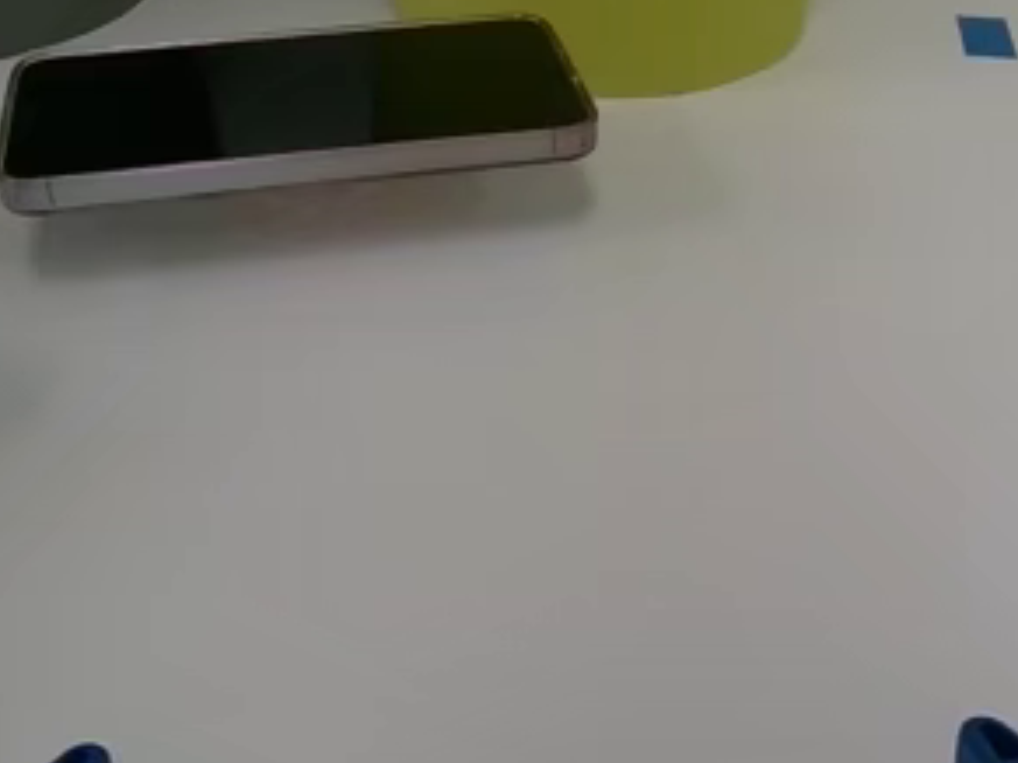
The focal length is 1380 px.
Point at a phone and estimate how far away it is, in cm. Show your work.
Position in the image: (515, 85)
Opposite edges: (0, 139), (578, 81)
Apparent size = √((578 - 0)² + (139 - 81)²) = 581 px
Physical size ≈ 16.0 cm
Depth = focal length · physical size / apparent size = 1380 · 16.0 / 581 = 38.0 cm
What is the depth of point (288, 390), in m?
0.343
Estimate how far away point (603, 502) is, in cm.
31.0
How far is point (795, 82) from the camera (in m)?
0.487
